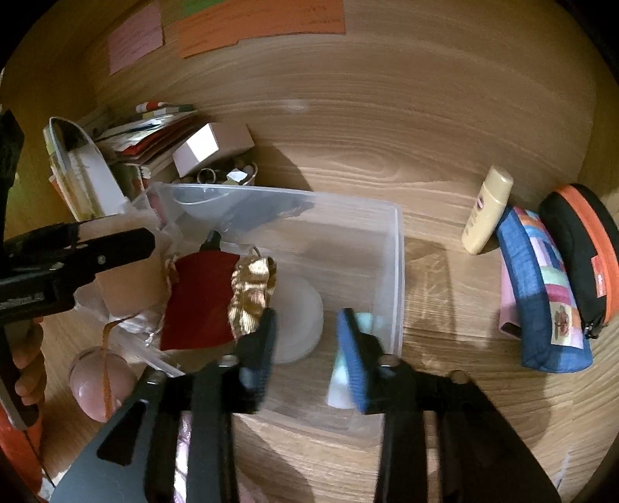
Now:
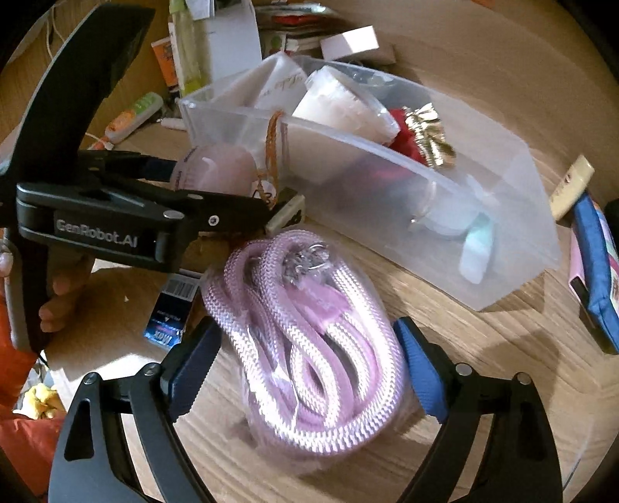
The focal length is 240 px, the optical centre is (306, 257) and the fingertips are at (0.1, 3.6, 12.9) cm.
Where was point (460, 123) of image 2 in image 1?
[315, 207]
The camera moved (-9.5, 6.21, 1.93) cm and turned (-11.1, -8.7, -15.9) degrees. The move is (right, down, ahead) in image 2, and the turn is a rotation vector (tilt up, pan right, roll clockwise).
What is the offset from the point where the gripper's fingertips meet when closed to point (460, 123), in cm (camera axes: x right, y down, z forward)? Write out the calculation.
Same point in image 1: (315, 207)
Lens distortion: too large to triangulate
Depth by eye ~ 16.5 cm
Right of the camera ~ 14.6 cm
Down from the camera ~ -12.7 cm
Offset = (right, down, depth) - fingertips = (14.6, -12.7, 16.5) - (0.1, 3.6, 12.9) = (14.5, -16.3, 3.6) cm
Would the fingertips close on that exact spot? no
